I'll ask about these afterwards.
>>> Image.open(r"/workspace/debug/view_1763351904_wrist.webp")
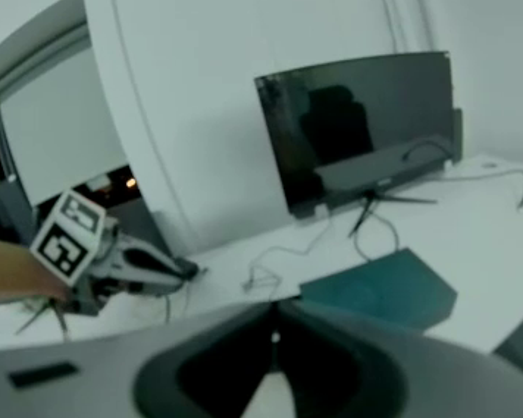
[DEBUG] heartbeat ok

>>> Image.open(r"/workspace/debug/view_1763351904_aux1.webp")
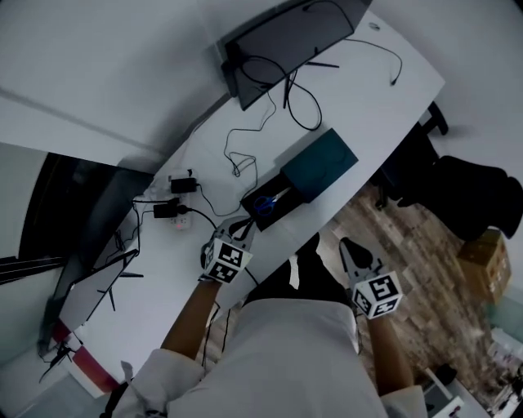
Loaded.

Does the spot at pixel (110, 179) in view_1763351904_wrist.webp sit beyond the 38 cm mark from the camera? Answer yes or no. Yes
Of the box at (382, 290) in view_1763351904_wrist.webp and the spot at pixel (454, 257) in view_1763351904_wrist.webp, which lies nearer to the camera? The box at (382, 290) in view_1763351904_wrist.webp
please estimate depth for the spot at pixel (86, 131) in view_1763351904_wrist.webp Roughly 77.5 cm
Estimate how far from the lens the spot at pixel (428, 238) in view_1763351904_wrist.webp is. Roughly 48.7 cm
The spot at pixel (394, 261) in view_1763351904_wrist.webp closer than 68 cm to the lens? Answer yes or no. Yes
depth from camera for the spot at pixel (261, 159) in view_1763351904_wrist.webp Roughly 76.4 cm
